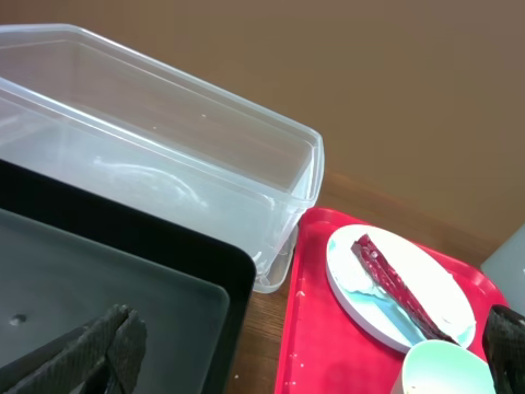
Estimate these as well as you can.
What distance is the pale green bowl located at (443, 370) from the robot's fingertips?
Approximately 265 millimetres.
How far do I shift left or right to line up with the plate located at (375, 312)?
60 millimetres right.
In the direction the fingers point, how far is the plate located at (375, 312) ahead of the jaws?
Approximately 193 millimetres.
